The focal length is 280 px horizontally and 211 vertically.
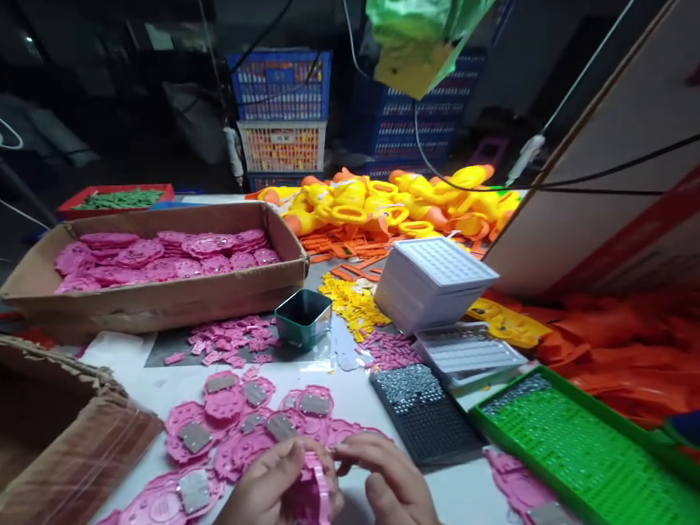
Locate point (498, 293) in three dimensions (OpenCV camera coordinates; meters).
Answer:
(0.304, 0.089, 0.627)

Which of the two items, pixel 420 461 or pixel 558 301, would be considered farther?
pixel 558 301

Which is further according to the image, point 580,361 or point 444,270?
point 580,361

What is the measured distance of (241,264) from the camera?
0.56 metres

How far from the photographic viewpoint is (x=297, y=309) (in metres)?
0.46

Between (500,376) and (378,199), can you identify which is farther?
(378,199)

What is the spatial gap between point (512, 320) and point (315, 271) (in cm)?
39.0

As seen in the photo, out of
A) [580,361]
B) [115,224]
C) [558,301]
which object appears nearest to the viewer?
[580,361]

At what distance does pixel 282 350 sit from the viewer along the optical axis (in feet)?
1.40

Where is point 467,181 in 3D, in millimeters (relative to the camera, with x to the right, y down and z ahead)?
(292, -269, 791)

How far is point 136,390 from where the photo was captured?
339mm

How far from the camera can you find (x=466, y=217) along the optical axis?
2.569 ft

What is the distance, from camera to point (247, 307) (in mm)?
459

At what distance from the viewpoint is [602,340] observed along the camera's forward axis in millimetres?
510

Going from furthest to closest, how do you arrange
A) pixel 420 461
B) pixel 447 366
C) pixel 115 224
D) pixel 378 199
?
pixel 378 199
pixel 115 224
pixel 447 366
pixel 420 461

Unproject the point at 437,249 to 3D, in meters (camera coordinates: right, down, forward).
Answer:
(0.133, -0.025, 0.465)

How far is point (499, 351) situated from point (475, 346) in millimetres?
37

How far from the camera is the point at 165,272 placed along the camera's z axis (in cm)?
47.7

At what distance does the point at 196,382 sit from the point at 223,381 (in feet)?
0.16

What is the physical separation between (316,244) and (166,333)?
1.372ft

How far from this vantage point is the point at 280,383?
14.83 inches

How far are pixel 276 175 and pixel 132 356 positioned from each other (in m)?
1.97

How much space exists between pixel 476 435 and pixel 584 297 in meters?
0.40
